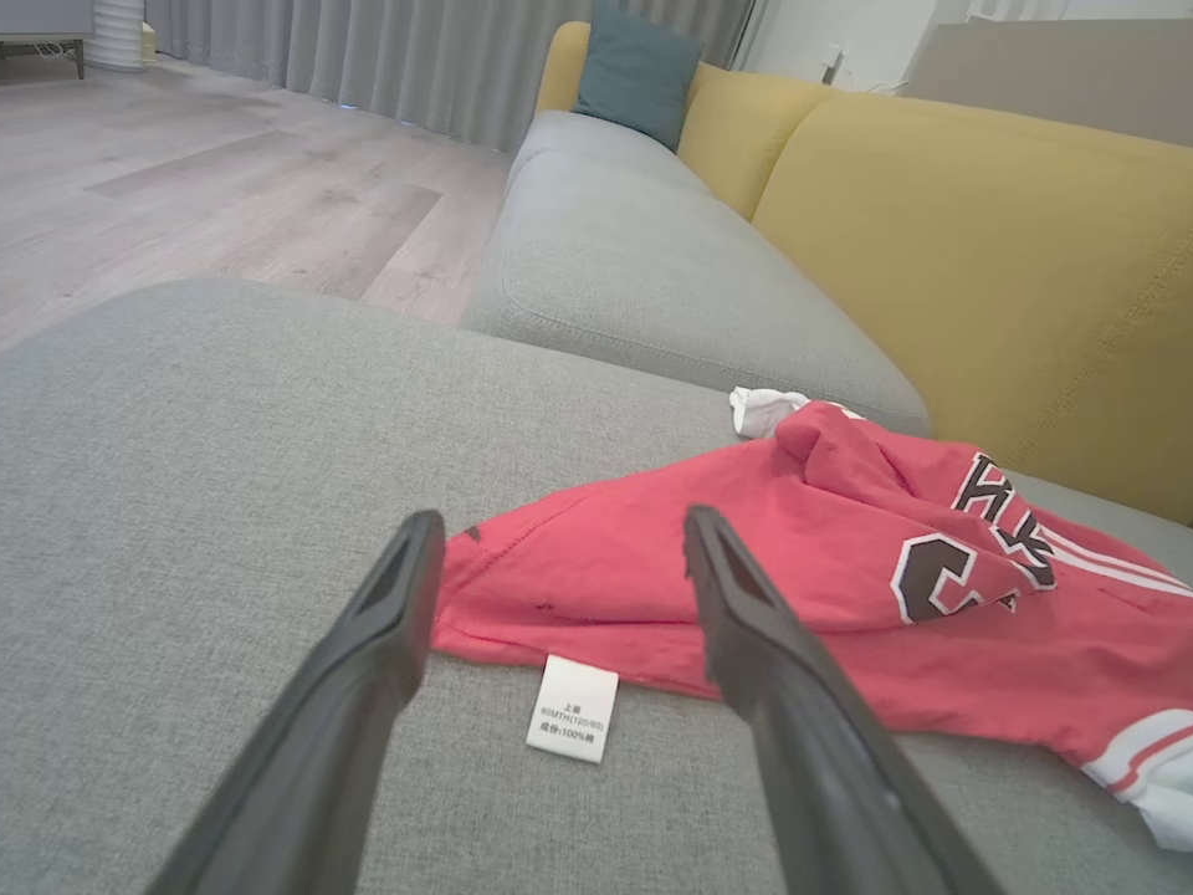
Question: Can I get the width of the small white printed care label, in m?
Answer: I'd estimate 0.025 m.

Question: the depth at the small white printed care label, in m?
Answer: I'd estimate 0.200 m.

